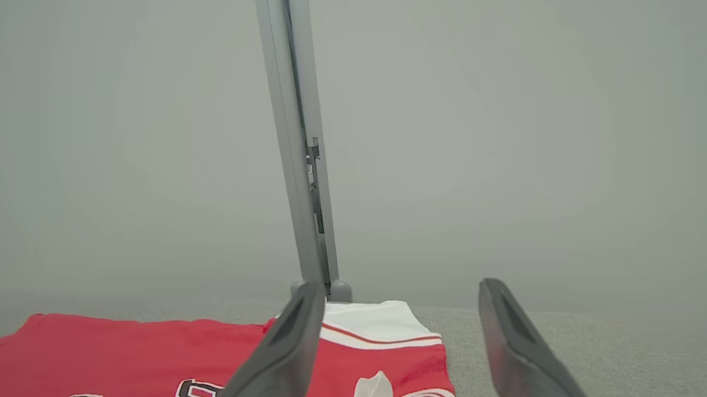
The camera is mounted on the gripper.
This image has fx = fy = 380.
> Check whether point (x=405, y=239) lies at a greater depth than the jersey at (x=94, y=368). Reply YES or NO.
YES
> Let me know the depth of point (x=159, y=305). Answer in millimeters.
Roughly 451 mm.
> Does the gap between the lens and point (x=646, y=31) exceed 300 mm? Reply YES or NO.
YES
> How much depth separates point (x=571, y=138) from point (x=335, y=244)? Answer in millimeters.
163 mm.
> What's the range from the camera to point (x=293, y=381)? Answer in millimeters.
Looks like 79 mm.
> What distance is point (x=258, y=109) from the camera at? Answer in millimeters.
The camera is 659 mm from point (x=258, y=109).
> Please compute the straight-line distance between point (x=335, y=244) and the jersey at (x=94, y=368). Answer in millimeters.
approx 427 mm
